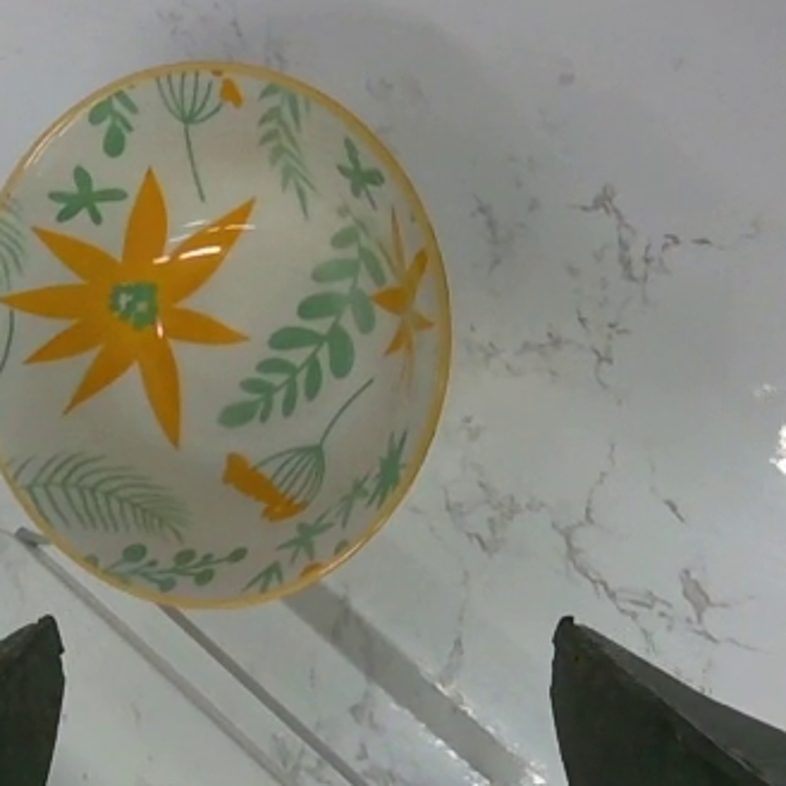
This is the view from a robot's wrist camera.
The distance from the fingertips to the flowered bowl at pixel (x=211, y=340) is 5 in.
